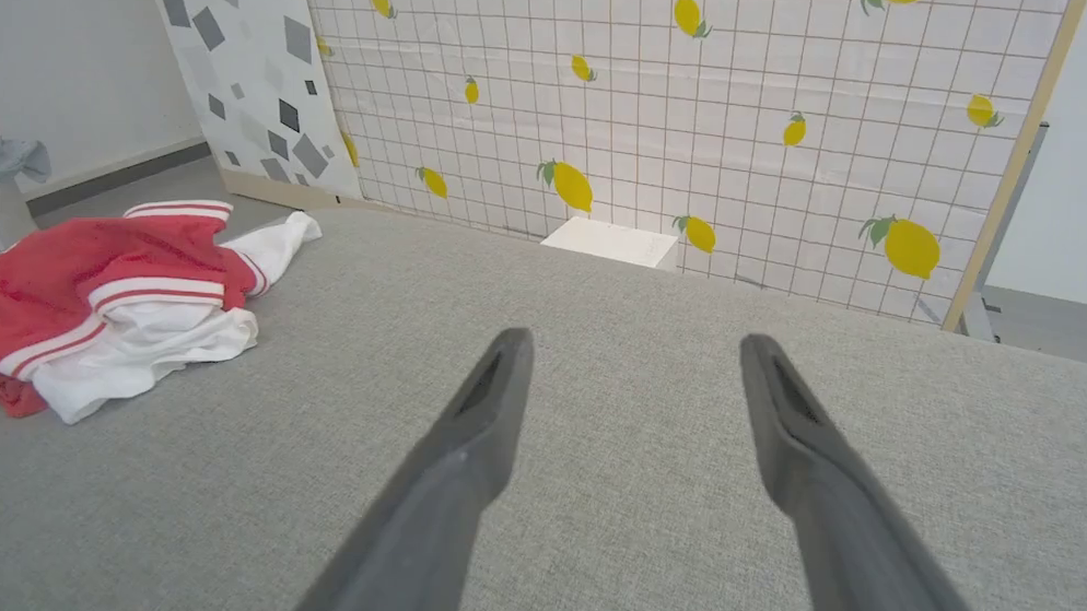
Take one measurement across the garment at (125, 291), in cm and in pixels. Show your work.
Physical size ≈ 10.6 cm
Edge pixels: (96, 218), (161, 379)
Size in pixels = √((161 − 96)² + (379 − 218)²) = 174 px
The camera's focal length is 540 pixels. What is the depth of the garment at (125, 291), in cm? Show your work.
Depth = focal length × physical size ÷ size in pixels = 540 × 10.6 ÷ 174 = 32.9 cm
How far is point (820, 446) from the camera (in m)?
0.078
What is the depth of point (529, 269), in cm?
44.3
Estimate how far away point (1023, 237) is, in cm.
90.9
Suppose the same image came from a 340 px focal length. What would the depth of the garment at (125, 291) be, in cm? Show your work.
Depth = focal length × physical size ÷ size in pixels = 340 × 10.6 ÷ 174 = 20.7 cm
